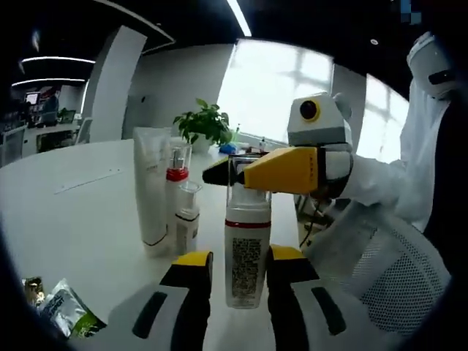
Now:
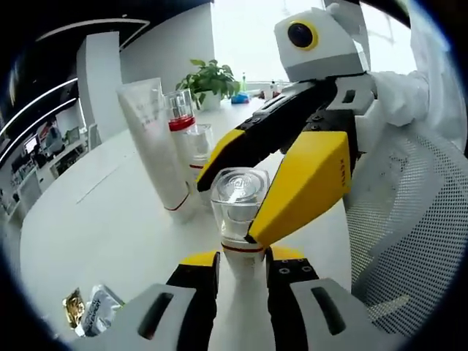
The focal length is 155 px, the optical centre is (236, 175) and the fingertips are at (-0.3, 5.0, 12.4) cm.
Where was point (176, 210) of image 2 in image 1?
[152, 246]
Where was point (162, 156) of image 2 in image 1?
[153, 198]
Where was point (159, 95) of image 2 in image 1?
[166, 146]
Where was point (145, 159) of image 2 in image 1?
[139, 195]
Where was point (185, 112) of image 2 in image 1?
[182, 166]
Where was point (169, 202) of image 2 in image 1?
[147, 237]
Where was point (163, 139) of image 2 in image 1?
[159, 184]
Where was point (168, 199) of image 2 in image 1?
[148, 235]
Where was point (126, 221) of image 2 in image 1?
[102, 235]
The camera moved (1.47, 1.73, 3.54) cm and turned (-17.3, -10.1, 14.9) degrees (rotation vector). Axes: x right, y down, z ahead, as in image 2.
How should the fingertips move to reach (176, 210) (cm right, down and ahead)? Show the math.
Same point in image 1: (152, 246)
Lens distortion: too large to triangulate
Depth by eye ≈ 18.7 cm
Right of the camera ≈ -7.8 cm
Down from the camera ≈ 4.6 cm
Offset = (right, down, depth) − fingertips = (-7.8, 4.6, 18.7) − (-0.3, 5.0, 12.4) = (-7.5, -0.4, 6.3) cm
Is that point where the fingertips would close? no
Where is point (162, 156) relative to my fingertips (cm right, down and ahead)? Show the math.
Same point in image 1: (153, 198)
Lens distortion: large, but it has little effect on this depth
Without the rotation = (153, 198) rotated by (17.3, 10.1, -14.9) degrees = (188, 167)
Disparity in x = 188 − 162 = 26 px
Pixels from centre = 188 − 236 = -48 px
Depth = (focal length × move right − pixels from centre × move ahead) / disparity = (155 × 1.47 − (-48) × 3.54) / 26 = (227.85 − (-169.92)) / 26 = 397.77 / 26 = 15.3 cm
Right of the camera ≈ -8.0 cm
Down from the camera ≈ -2.0 cm
Offset = (right, down, depth) − fingertips = (-8.0, -2.0, 15.3) − (-0.3, 5.0, 12.4) = (-7.7, -7.0, 2.9) cm
Is that point where the fingertips would close? no
